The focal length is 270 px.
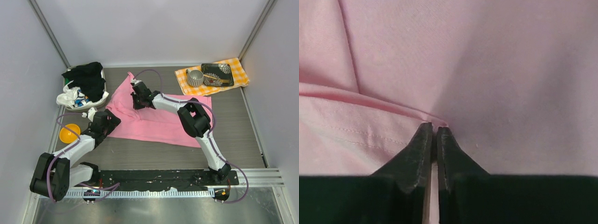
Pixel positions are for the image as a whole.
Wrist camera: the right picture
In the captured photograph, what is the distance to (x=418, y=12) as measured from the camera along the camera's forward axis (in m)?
0.143

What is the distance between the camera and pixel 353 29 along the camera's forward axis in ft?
0.498

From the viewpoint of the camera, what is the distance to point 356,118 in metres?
0.159

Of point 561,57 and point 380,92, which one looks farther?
point 380,92

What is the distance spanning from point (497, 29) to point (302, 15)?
0.364ft

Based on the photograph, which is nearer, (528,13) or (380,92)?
(528,13)

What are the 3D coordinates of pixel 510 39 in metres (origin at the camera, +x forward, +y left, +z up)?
(0.135, -0.031, 0.036)

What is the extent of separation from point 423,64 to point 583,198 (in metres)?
0.124

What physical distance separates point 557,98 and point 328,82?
130 millimetres

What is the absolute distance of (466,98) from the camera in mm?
147

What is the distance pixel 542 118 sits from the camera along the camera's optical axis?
13.9cm

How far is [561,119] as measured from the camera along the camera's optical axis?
13.7 cm

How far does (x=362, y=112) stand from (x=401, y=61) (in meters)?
0.039

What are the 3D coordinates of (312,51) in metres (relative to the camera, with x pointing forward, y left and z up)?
(0.156, 0.081, 0.036)

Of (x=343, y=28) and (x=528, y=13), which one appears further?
(x=343, y=28)

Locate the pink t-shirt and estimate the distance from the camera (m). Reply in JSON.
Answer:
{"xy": [424, 39], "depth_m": 0.145}

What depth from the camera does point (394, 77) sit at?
0.153 metres

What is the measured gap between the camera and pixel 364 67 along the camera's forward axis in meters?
0.155
